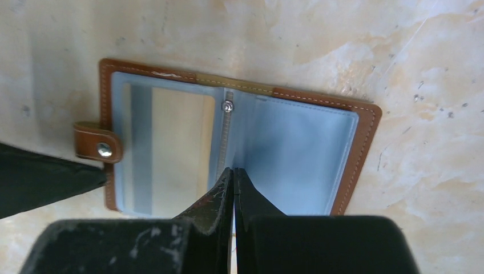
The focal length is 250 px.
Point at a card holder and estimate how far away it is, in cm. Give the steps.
Pixel: (293, 135)
Edges: (75, 129), (358, 174)
Size in pixels = √((358 − 75)² + (174 − 129)²) = 287 px
Actual size ≈ 17.2 cm
Distance = focal length × actual size / size in pixels = 250 × 17.2 / 287 = 15.0 cm
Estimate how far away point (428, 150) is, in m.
0.139
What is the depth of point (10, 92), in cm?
15.8
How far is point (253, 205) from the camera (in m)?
0.088
